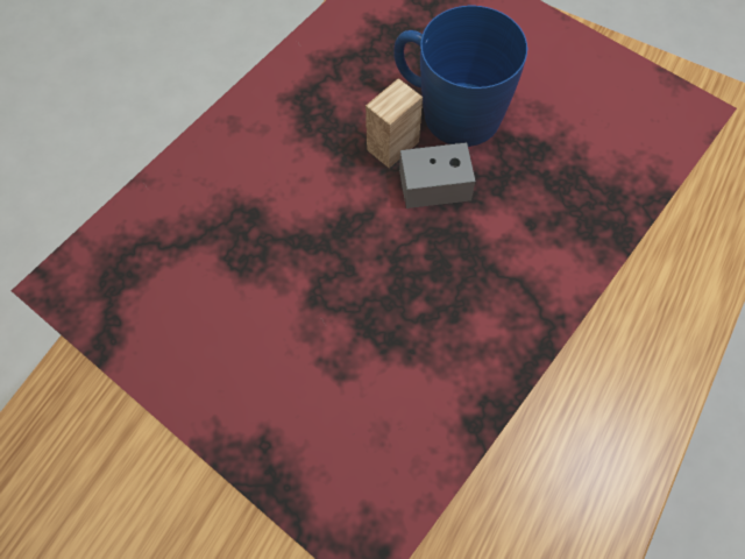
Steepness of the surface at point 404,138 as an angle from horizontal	90°
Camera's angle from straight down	24°
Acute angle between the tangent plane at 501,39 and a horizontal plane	87°
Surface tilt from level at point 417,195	90°
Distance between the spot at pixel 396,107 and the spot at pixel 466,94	6.2 centimetres
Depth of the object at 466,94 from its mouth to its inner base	9.5 centimetres
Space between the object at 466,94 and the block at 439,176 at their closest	1.4 centimetres
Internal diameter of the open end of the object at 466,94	9.0 centimetres
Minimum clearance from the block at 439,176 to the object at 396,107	0.9 centimetres
